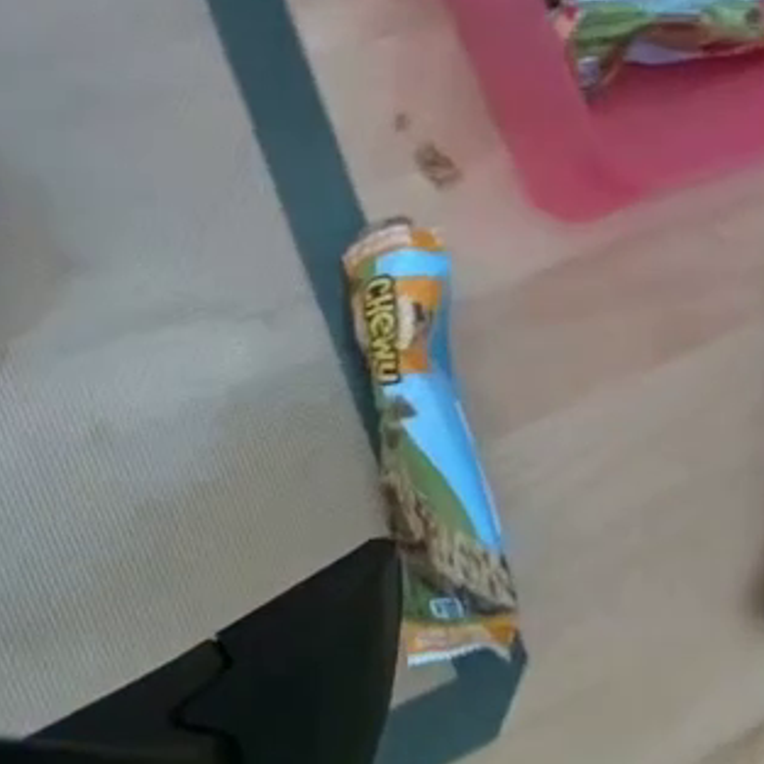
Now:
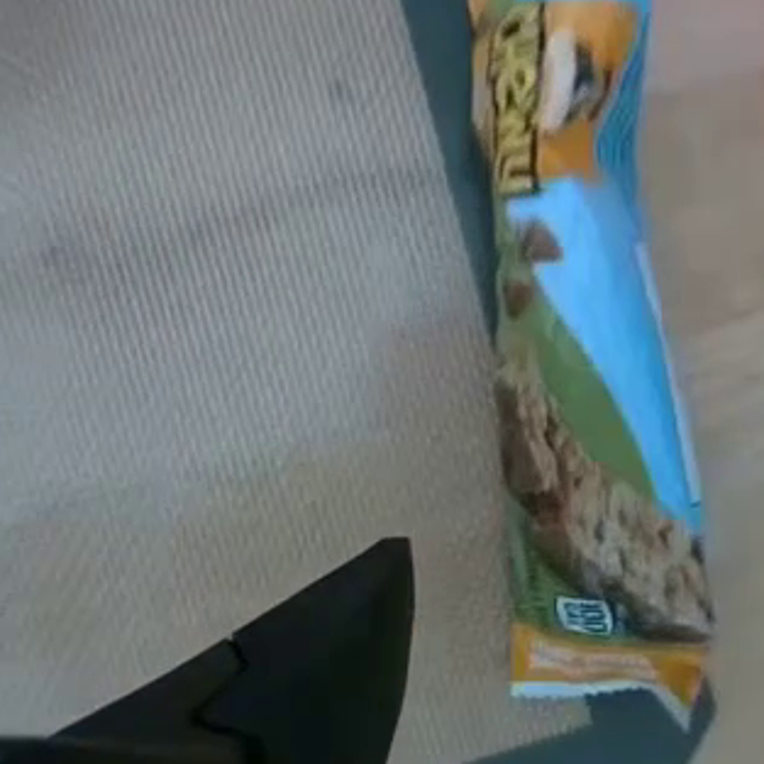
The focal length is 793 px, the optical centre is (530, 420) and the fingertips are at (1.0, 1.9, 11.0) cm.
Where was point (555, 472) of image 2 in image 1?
[422, 529]
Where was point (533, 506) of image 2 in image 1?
[410, 550]
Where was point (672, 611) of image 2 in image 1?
[494, 596]
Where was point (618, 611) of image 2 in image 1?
[465, 602]
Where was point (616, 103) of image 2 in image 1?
[436, 327]
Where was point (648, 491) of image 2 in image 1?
[474, 534]
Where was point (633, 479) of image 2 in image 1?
[465, 529]
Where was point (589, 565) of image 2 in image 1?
[446, 578]
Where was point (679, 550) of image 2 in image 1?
[494, 563]
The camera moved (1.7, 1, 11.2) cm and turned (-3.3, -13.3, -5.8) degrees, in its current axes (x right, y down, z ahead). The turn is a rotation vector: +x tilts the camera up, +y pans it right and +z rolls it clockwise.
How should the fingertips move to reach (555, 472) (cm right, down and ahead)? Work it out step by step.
Same point in image 1: (422, 529)
Lens distortion: small
Without the rotation = (422, 529) rotated by (3.3, 13.3, 5.8) degrees = (599, 480)
Disparity in x = 599 − 555 = 44 px
Pixels from centre = 599 − 530 = 69 px
Depth = (focal length × move right − pixels from centre × move ahead) ÷ disparity = (793 × 1.7 − 69 × 11.2) ÷ 44 = (1348.1 − 772.8) ÷ 44 = 575.3 ÷ 44 = 13.1 cm
Right of the camera = (x − centre x) × depth ÷ focal length = (555 − 530) × 13.1 ÷ 793 = 0.4 cm
Down from the camera = (y − centre y) × depth ÷ focal length = (472 − 420) × 13.1 ÷ 793 = 0.9 cm
Offset = (right, down, depth) − fingertips = (0.4, 0.9, 13.1) − (1.0, 1.9, 11.0) = (-0.6, -1.0, 2.1) cm
Between the fingers? no
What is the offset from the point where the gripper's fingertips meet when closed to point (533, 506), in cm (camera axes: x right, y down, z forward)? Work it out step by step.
Same point in image 1: (410, 550)
Lens distortion: small
Without the rotation = (410, 550) rotated by (3.3, 13.3, 5.8) degrees = (585, 499)
Disparity in x = 585 − 533 = 52 px
Pixels from centre = 585 − 530 = 55 px
Depth = (focal length × move right − pixels from centre × move ahead) ÷ disparity = (793 × 1.7 − 55 × 11.2) ÷ 52 = (1348.1 − 616) ÷ 52 = 732.1 ÷ 52 = 14.1 cm
Right of the camera = (x − centre x) × depth ÷ focal length = (533 − 530) × 14.1 ÷ 793 = 0.1 cm
Down from the camera = (y − centre y) × depth ÷ focal length = (506 − 420) × 14.1 ÷ 793 = 1.5 cm
Offset = (right, down, depth) − fingertips = (0.1, 1.5, 14.1) − (1.0, 1.9, 11.0) = (-0.9, -0.4, 3.1) cm
Between the fingers? no
